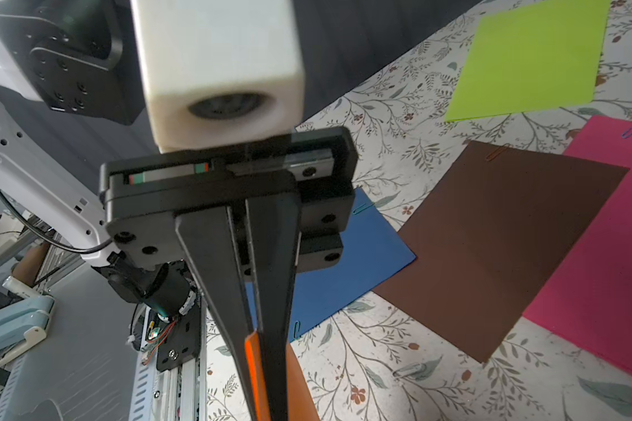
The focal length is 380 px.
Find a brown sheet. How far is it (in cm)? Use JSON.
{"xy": [490, 235], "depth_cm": 36.9}
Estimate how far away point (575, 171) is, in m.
0.357
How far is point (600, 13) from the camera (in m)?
0.449
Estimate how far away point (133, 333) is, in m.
0.613
